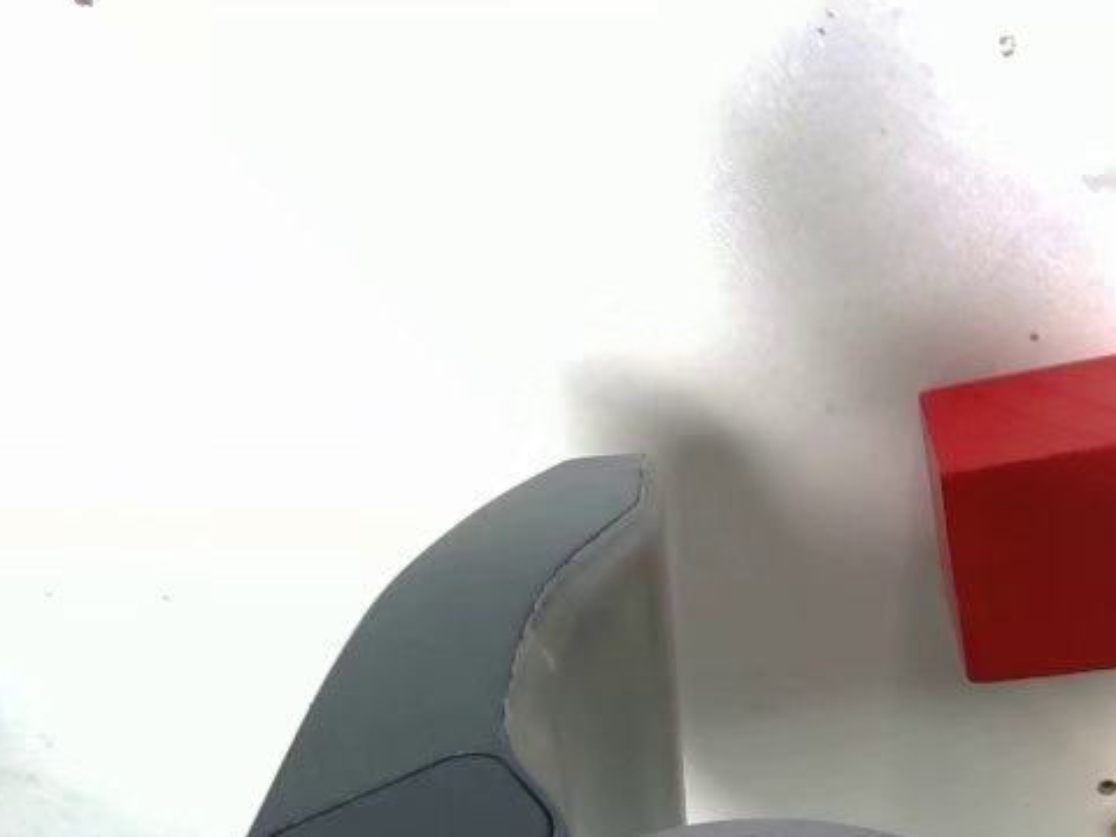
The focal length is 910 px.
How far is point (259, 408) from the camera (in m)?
0.196
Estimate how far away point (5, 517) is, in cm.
22.0
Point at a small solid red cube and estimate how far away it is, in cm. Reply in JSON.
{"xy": [1079, 475], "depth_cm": 13.5}
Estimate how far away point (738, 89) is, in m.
0.153
